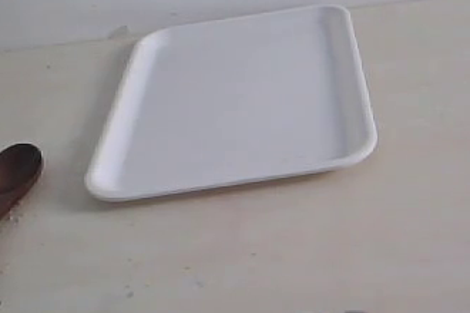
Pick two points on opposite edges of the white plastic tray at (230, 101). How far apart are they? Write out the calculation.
Actual span ≈ 19.5 cm
Edge pixels: (107, 120), (364, 82)
Span in pixels = √((364 − 107)² + (120 − 82)²) = 260 px
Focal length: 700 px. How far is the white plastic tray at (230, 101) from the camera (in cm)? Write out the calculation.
Distance from the camera = focal length × actual span ÷ span in pixels = 700 × 19.5 ÷ 260 = 52.5 cm
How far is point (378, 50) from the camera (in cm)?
58.7
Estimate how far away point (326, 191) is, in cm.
44.0
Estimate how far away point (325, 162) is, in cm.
44.9
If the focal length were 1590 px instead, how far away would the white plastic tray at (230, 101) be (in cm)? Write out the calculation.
Distance from the camera = focal length × actual span ÷ span in pixels = 1590 × 19.5 ÷ 260 = 119.2 cm
